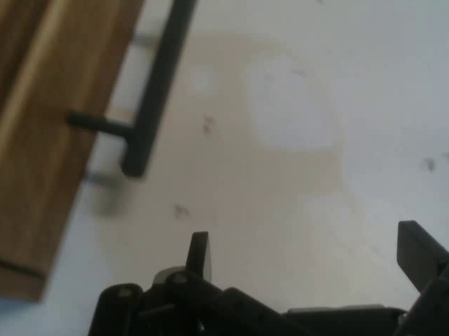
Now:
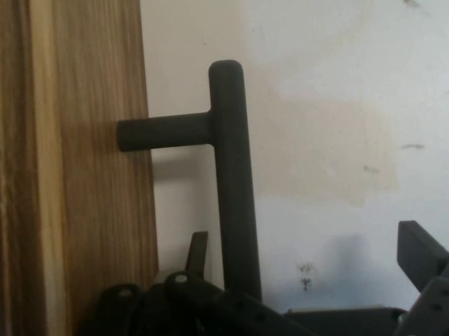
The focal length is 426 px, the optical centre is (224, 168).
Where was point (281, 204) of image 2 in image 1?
[213, 85]
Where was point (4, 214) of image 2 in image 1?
out of view
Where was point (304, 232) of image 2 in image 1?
[221, 105]
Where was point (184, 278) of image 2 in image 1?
on the gripper
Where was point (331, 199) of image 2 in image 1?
[244, 91]
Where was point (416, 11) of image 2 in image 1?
[325, 11]
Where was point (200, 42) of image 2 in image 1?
out of view
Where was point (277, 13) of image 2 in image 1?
out of view
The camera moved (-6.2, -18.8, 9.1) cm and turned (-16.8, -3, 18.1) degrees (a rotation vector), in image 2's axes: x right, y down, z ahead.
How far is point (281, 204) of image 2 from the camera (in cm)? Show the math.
Match in image 1: (213, 85)
Lens distortion: small
Without the rotation = (213, 85) rotated by (16.8, 3, -18.1) degrees = (186, -49)
Parallax in y = -49 - 204 = -253 px
Pixels from centre = -49 - 168 = -217 px
Depth = (focal length * move down - pixels from centre * move ahead) / parallax = (426 * (-18.8) - (-217) * 9.1) / (-253) = (-8008.8 - (-1974.7)) / (-253) = -6034.1 / (-253) = 23.9 cm
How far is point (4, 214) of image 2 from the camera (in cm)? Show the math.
Match in image 1: out of view, so can't triangulate
Depth by eye ≈ 11.6 cm
